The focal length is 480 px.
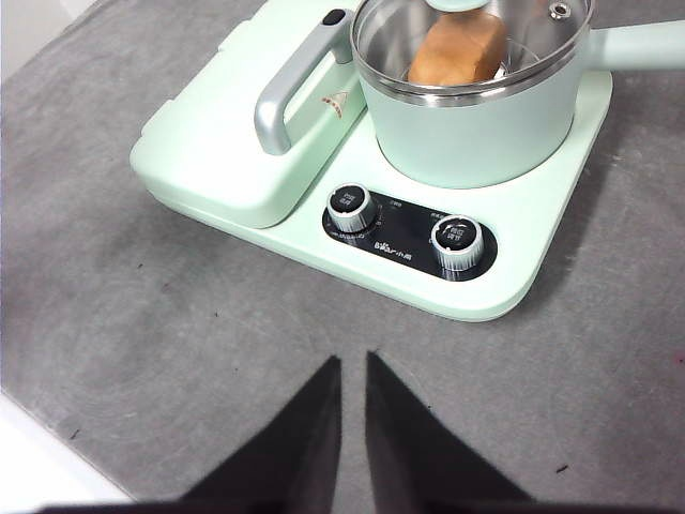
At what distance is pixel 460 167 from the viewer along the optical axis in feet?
1.11

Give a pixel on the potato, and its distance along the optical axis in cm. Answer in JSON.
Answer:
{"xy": [457, 50], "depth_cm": 31.2}

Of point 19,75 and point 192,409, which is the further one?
point 19,75

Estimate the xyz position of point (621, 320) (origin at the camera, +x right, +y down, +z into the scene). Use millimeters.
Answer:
(186, 45, 334)

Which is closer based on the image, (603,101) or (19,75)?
(603,101)

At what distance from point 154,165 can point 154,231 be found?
4.16 inches

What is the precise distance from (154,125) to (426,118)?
261 millimetres

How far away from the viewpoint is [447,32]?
31.7cm

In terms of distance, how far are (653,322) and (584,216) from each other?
0.10 metres

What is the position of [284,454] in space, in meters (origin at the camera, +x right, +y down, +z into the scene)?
(-0.011, 0.032, 0.077)

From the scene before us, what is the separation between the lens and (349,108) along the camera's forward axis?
1.350 feet

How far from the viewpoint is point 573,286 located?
0.36 m

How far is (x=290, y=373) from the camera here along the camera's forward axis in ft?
1.23

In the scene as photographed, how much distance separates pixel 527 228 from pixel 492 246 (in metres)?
0.03

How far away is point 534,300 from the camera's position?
0.36 m

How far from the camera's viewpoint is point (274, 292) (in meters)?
0.42

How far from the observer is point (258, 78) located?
437 mm

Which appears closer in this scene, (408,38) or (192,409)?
(408,38)
